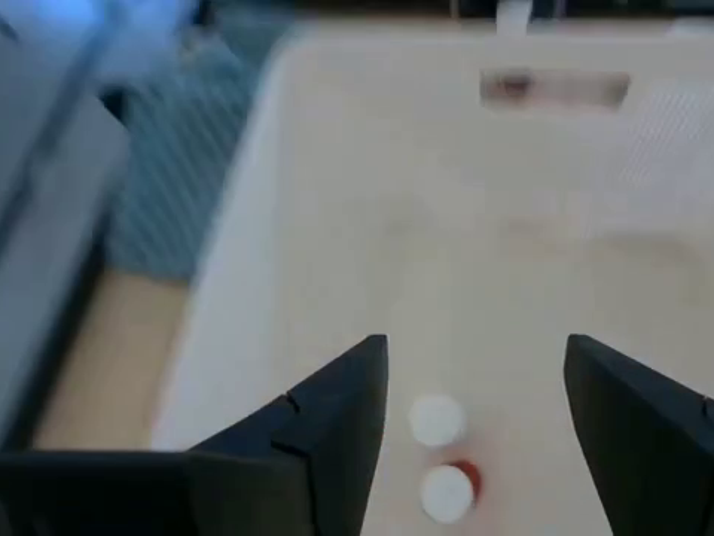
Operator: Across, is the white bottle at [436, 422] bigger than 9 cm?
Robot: nope
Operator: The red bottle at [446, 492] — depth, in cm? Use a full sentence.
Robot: The distance between the lens and the red bottle at [446, 492] is 27.6 cm.
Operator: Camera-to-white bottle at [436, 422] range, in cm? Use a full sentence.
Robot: The distance between the camera and the white bottle at [436, 422] comes out to 31.6 cm.
